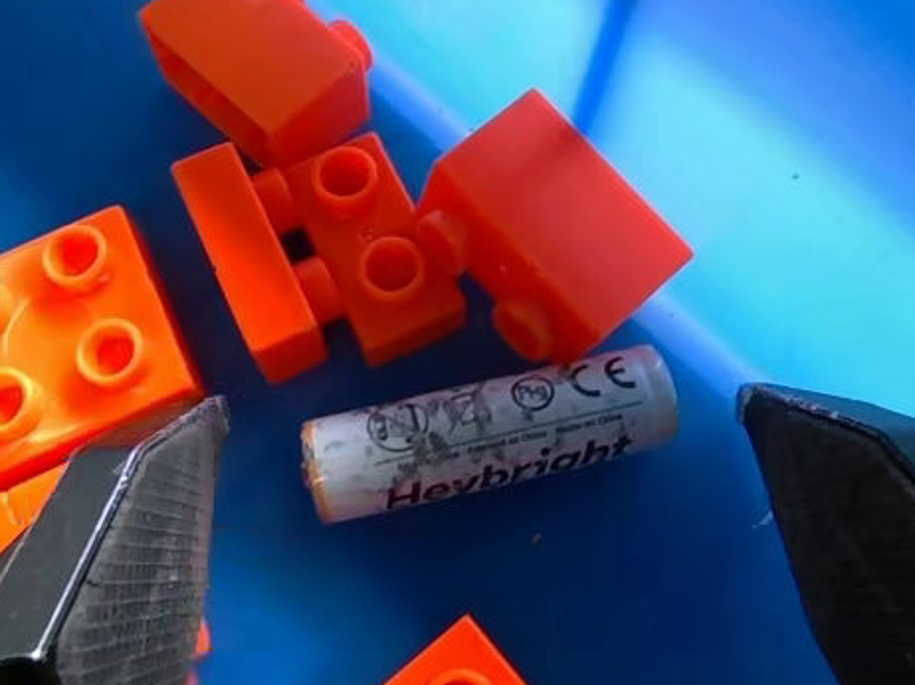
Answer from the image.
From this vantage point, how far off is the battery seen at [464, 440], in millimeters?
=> 101 mm
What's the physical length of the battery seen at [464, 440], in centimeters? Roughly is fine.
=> 5 cm
